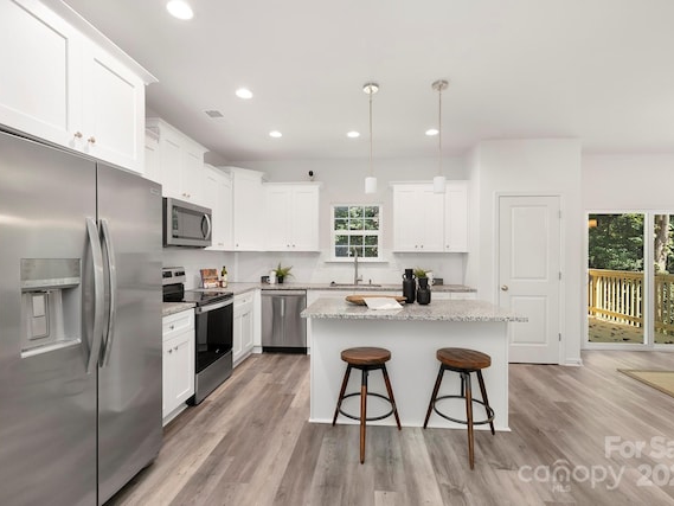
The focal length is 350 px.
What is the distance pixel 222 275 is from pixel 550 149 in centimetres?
461

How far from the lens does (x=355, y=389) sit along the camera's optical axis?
2.76 m

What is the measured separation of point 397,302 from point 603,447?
174cm

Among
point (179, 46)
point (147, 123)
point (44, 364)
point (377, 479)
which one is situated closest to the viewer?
point (44, 364)

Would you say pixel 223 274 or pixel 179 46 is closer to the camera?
pixel 179 46

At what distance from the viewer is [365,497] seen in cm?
192

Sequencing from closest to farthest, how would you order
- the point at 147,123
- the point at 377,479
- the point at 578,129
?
1. the point at 377,479
2. the point at 147,123
3. the point at 578,129

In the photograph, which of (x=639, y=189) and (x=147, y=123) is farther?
(x=639, y=189)

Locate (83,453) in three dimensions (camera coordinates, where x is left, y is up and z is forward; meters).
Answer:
(1.18, -0.93, 1.66)

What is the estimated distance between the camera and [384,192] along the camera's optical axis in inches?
209

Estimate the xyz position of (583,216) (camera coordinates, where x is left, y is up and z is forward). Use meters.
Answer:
(-3.55, 0.53, 4.89)

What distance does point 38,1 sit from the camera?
62.2 inches

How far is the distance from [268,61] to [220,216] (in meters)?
2.37

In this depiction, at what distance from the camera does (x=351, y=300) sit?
288 centimetres

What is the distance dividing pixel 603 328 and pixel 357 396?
4751 millimetres

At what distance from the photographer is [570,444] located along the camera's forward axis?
2.43 meters

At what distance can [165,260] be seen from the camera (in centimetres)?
377

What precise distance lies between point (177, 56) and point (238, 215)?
251cm

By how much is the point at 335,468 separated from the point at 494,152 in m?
3.95

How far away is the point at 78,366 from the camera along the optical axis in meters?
1.63

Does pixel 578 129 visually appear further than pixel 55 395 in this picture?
Yes

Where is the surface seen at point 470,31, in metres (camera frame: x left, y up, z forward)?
(-0.87, 1.43, 2.22)

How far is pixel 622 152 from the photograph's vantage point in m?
4.72
